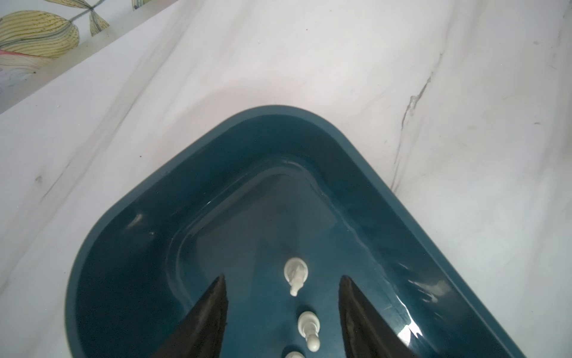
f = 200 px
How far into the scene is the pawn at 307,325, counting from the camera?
About 140 mm.
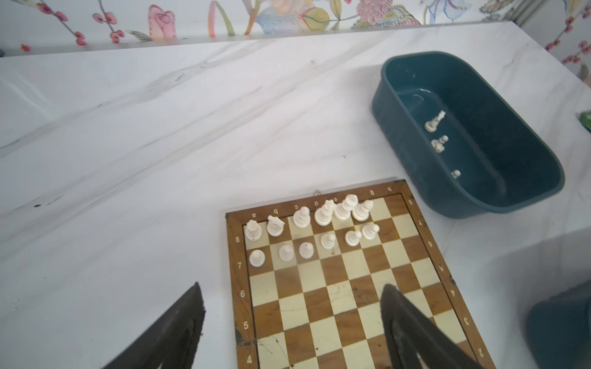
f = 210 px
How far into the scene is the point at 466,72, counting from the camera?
About 330 mm.
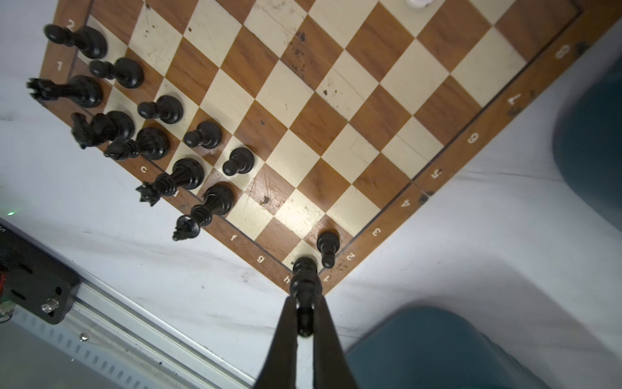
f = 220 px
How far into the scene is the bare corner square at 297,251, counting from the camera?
About 157 mm.
